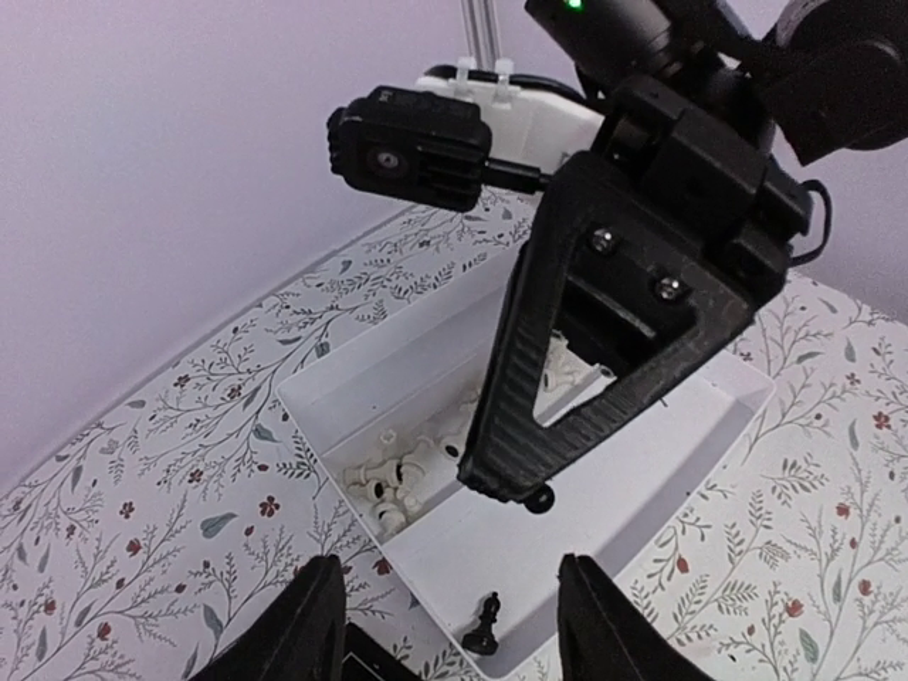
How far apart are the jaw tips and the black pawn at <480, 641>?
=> Around 0.170 m.
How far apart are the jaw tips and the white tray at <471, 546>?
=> Around 0.199 m.
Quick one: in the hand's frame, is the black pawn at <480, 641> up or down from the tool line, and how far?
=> 0.156 m down.
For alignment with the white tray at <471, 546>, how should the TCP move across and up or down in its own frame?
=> 0.013 m right, 0.149 m down.
